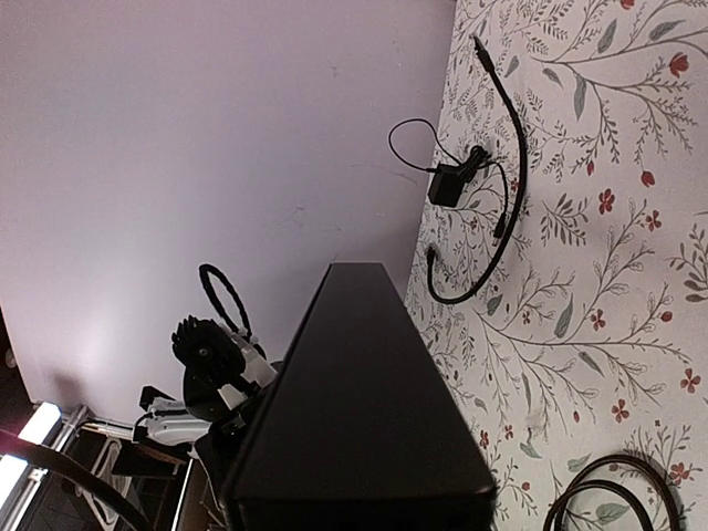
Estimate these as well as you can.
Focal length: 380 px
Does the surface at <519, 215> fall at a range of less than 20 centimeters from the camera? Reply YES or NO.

NO

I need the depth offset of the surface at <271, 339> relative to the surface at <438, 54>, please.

It's 15.5 centimeters deeper.

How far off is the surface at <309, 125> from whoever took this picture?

The camera is 60.2 centimeters from the surface at <309, 125>.

